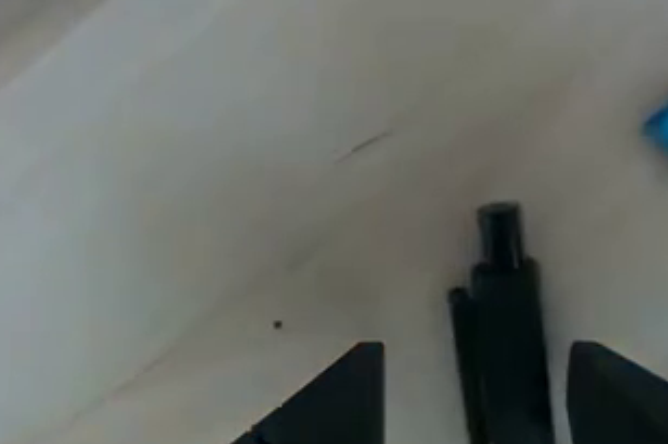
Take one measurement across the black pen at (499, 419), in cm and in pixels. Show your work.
Real size ≈ 1.3 cm
Endpoints: (468, 423), (552, 415)
Size in the image = √((552 − 468)² + (423 − 415)²) = 84 px
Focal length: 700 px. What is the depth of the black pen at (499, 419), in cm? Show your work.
Distance from the camera = focal length × real size ÷ size in the image = 700 × 1.3 ÷ 84 = 10.8 cm
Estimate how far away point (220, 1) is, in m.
0.093
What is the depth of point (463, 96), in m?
0.098
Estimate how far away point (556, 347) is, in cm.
10.8
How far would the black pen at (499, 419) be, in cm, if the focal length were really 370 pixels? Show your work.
Distance from the camera = focal length × real size ÷ size in the image = 370 × 1.3 ÷ 84 = 5.7 cm
